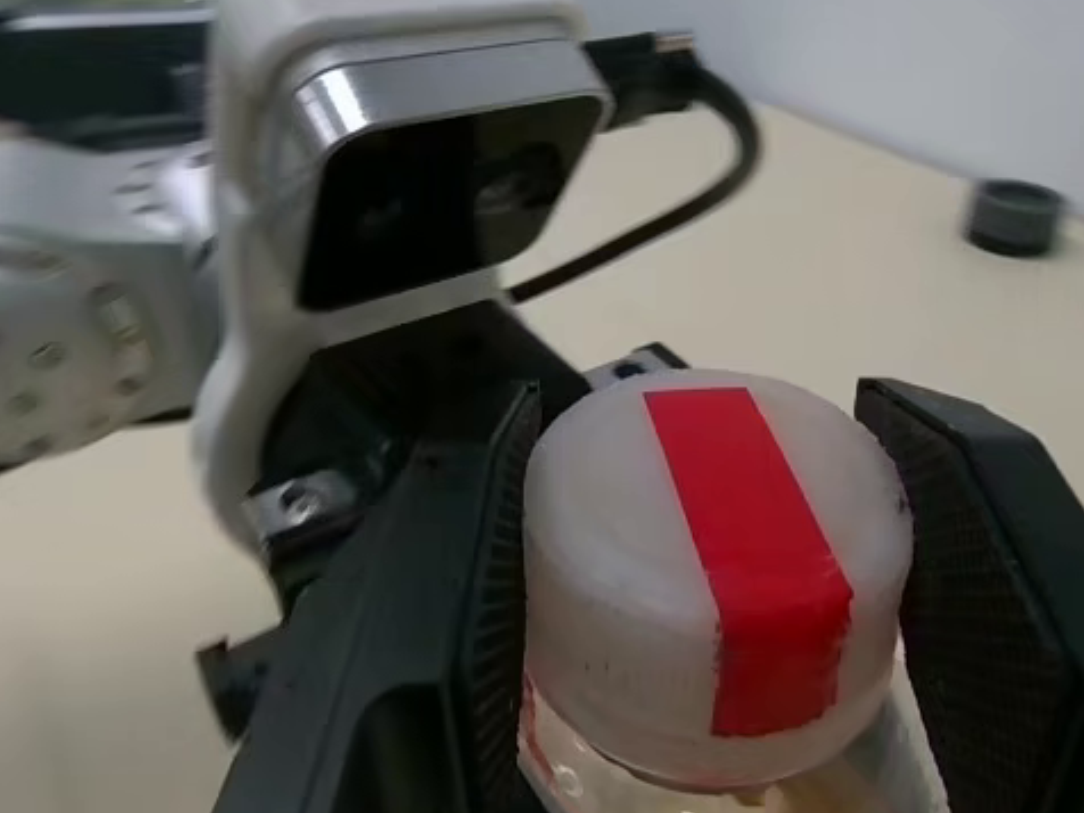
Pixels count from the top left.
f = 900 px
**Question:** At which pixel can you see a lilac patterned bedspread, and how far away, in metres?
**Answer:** no lilac patterned bedspread in view

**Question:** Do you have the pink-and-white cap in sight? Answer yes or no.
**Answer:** yes

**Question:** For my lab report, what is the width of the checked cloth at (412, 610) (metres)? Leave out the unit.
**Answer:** checked cloth not visible

